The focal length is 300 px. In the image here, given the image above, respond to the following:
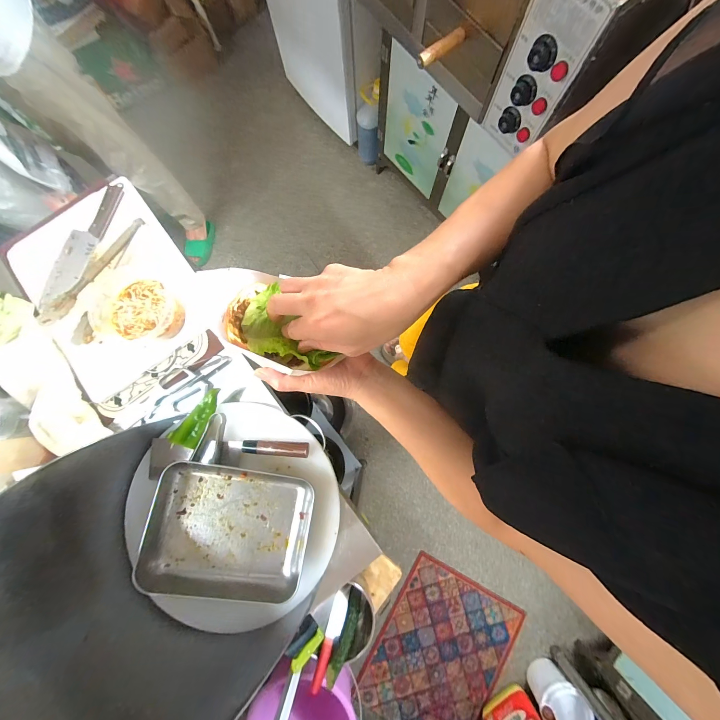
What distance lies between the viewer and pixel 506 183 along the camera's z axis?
277 millimetres

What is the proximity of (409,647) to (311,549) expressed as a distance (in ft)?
3.523

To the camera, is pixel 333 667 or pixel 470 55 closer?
pixel 470 55

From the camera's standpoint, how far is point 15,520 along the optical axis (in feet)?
1.270

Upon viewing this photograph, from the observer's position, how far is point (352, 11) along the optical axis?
40.50 inches

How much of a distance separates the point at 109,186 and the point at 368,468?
1.222 meters

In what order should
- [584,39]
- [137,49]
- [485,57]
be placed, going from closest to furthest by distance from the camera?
[584,39], [485,57], [137,49]

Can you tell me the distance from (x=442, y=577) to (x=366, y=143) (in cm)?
197.9

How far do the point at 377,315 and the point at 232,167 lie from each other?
178.9 centimetres

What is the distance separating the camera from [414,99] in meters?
1.081

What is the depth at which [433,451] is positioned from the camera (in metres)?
0.322

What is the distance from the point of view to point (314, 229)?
1528 millimetres

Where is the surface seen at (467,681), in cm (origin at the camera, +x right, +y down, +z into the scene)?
(41.9, 125.1, 118.0)

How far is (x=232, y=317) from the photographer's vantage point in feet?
0.944

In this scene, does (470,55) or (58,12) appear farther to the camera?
(58,12)

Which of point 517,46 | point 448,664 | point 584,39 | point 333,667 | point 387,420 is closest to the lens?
point 387,420

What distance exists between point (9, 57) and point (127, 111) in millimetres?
981

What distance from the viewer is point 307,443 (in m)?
0.559

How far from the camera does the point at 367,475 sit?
1315 mm

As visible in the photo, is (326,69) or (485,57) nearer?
(485,57)

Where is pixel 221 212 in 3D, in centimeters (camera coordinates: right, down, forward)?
(-71.3, -75.7, 156.1)

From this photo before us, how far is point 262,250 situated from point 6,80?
2.750ft

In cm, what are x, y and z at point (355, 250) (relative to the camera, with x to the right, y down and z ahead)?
(-2.3, -54.1, 150.5)
